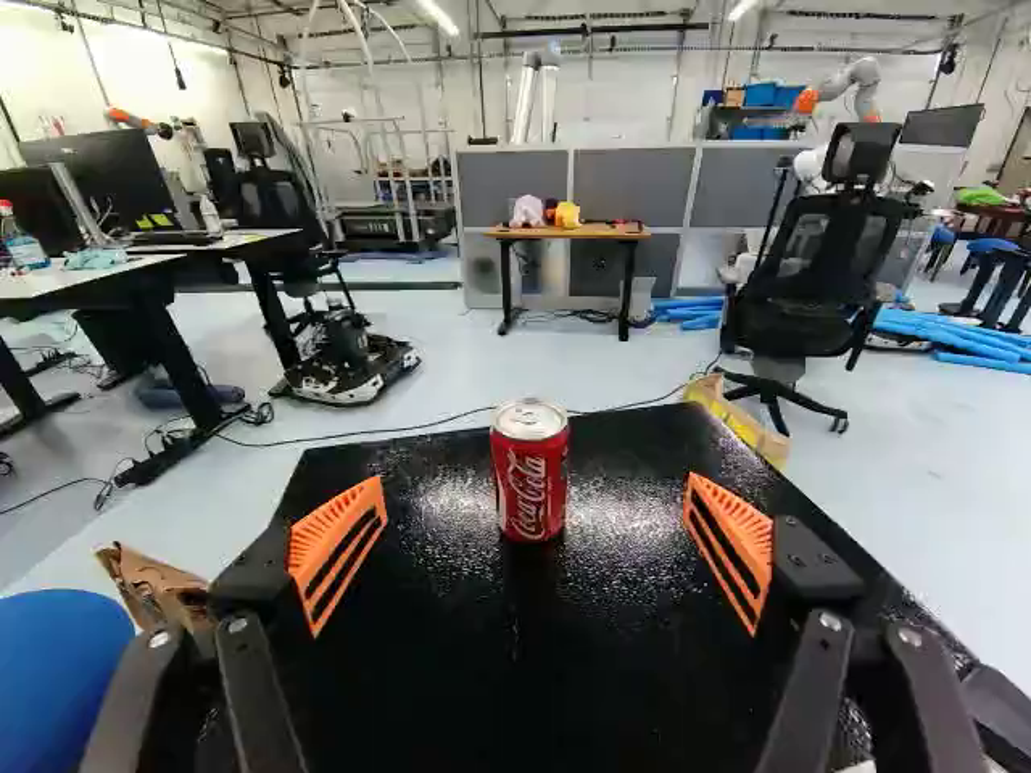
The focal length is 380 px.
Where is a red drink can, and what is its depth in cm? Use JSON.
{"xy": [532, 471], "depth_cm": 26.7}
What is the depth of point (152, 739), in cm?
7.9
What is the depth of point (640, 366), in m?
2.339
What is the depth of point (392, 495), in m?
0.357
